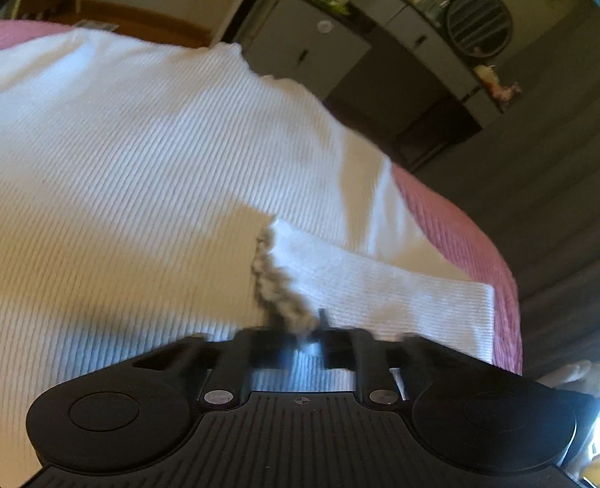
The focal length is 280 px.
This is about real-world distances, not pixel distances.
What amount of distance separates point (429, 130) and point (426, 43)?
57.3cm

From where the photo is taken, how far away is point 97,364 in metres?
0.09

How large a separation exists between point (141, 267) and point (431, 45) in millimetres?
1336

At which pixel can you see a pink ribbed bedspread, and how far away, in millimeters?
(454, 233), 385 millimeters

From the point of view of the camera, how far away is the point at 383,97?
1490 mm

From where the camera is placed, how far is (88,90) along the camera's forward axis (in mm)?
128

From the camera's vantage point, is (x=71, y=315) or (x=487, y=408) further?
(x=71, y=315)

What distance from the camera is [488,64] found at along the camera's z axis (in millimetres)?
1069

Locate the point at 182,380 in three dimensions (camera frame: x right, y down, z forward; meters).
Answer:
(-0.033, 0.035, 0.067)

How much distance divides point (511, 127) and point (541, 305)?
0.81 metres

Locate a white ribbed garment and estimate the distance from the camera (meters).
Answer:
(149, 169), 0.138 meters

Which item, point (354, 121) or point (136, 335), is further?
point (354, 121)

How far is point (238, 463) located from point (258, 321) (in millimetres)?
98

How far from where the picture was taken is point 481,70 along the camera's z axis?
3.576 ft

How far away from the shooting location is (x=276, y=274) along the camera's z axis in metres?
0.15

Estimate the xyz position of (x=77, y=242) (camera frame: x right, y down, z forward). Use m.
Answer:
(-0.106, -0.004, 0.101)

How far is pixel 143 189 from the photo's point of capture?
132 millimetres

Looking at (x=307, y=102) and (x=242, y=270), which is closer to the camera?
(x=242, y=270)

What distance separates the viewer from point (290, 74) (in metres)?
1.03
